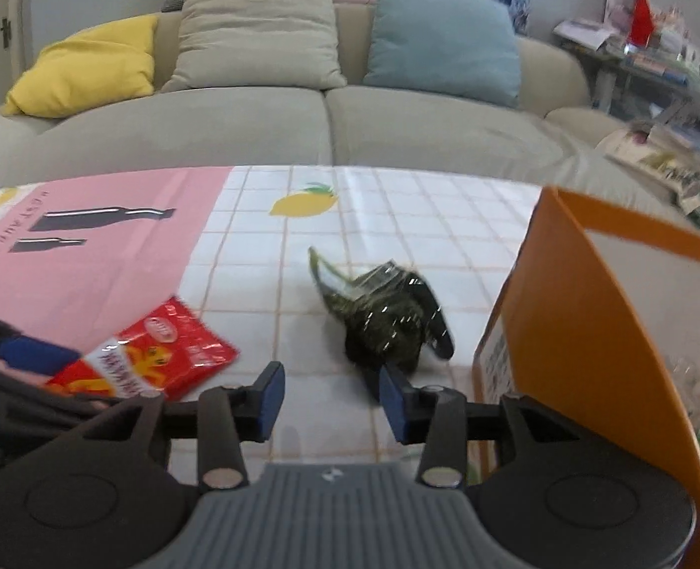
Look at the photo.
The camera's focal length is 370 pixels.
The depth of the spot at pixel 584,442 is 6.0 cm.
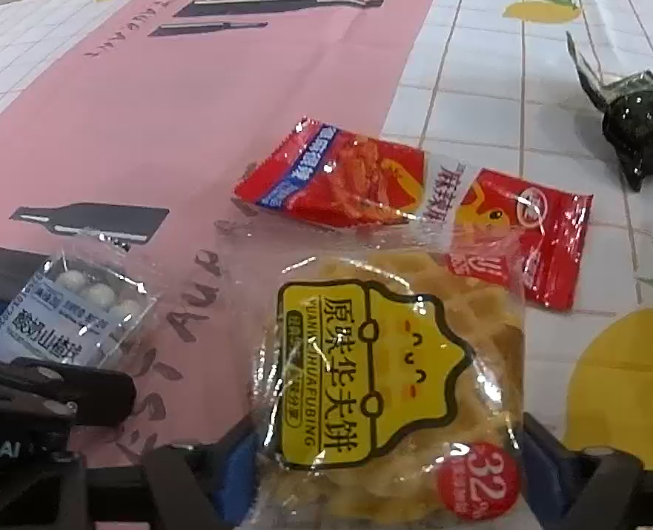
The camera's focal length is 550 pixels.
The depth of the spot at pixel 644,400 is 16.0 cm.
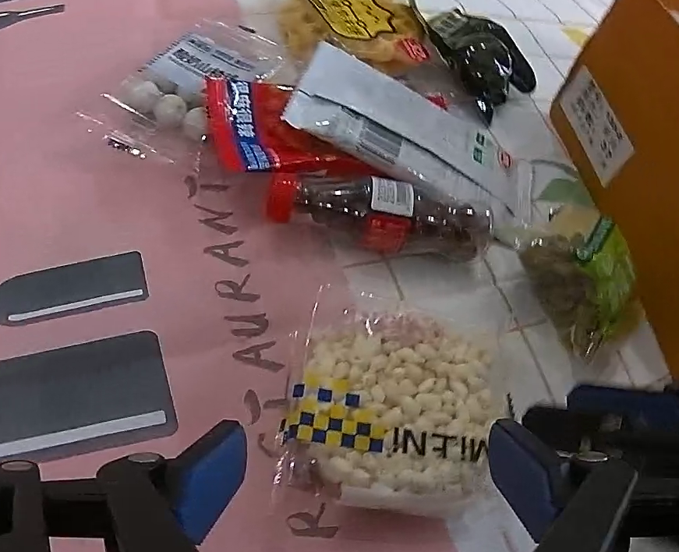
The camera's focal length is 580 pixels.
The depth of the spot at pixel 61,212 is 23.9 cm.
